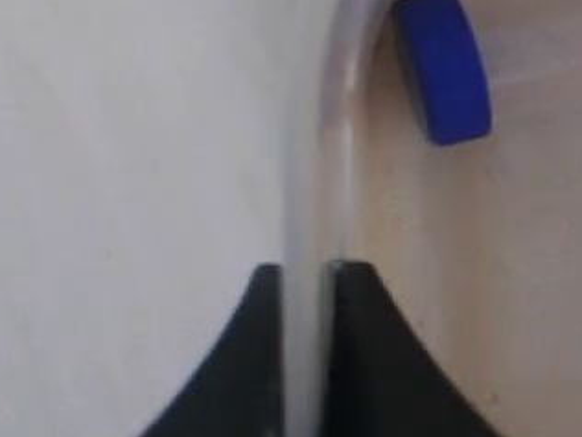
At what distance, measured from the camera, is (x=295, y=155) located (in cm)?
22.1

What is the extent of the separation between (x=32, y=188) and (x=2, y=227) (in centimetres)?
1.2

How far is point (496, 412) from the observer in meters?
0.216

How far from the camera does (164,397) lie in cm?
23.4

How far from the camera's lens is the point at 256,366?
92mm

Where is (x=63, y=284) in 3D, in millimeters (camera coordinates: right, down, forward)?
(-56, 16, 233)

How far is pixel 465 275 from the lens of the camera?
8.34 inches

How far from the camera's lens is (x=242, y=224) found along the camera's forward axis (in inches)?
8.92

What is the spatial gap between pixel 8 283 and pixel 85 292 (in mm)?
20

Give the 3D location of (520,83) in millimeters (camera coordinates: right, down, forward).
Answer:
(52, -30, 203)

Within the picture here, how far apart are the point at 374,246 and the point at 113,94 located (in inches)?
2.92

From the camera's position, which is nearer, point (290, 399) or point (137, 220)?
point (290, 399)

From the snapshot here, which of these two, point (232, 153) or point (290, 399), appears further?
point (232, 153)

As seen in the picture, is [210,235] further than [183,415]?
Yes

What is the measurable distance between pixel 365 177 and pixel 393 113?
0.016m

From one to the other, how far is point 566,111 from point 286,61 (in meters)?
0.067

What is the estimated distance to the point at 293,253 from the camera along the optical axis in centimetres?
22.5

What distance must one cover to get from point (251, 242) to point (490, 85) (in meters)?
0.070

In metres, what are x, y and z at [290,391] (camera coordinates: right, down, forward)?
(0.000, 0.017, 0.093)

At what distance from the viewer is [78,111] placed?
0.739ft

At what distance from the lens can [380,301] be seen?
0.107m
